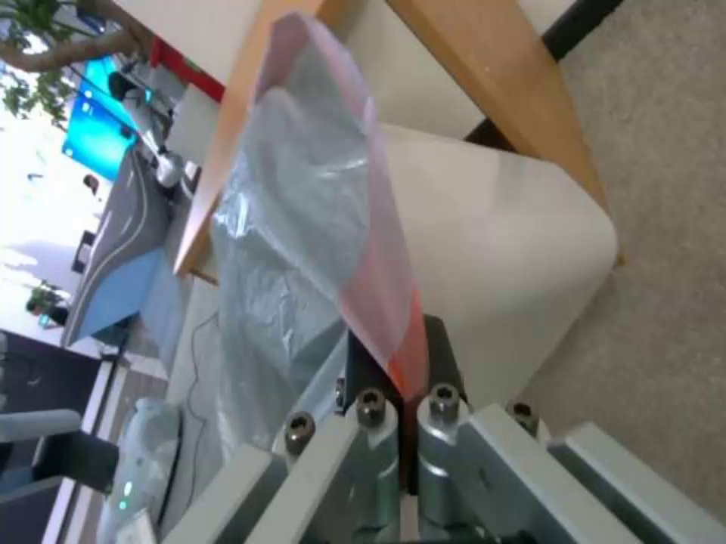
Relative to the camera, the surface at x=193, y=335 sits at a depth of 2046 mm.
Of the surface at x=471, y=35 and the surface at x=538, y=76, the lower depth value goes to the surface at x=471, y=35.
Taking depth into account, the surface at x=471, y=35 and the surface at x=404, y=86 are 93 mm apart.
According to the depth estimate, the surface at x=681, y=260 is 427 mm from the camera.
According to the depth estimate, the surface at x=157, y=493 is 1655 mm from the camera.
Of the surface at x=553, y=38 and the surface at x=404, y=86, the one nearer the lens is the surface at x=404, y=86.
